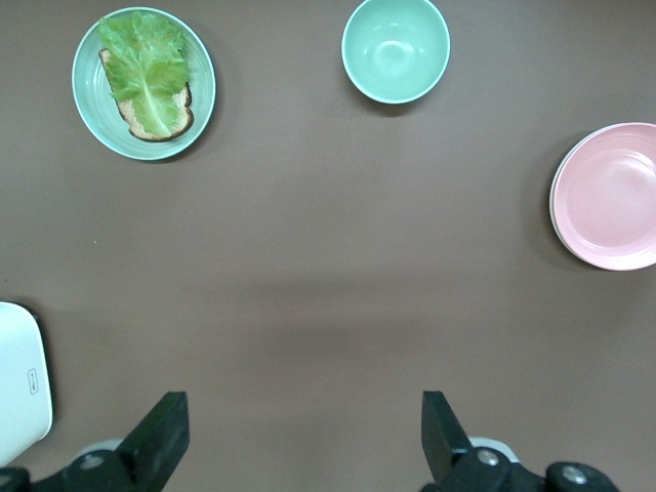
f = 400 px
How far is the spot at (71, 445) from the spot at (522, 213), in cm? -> About 80.5 centimeters, straight-line.
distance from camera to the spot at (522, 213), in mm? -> Somewhere near 566 millimeters.
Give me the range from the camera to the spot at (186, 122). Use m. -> Estimated at 0.551 meters.
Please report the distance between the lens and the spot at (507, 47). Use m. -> Looks like 0.534 meters.
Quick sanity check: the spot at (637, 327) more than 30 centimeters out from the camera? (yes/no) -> Yes.
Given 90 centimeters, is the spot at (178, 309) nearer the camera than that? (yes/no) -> Yes.
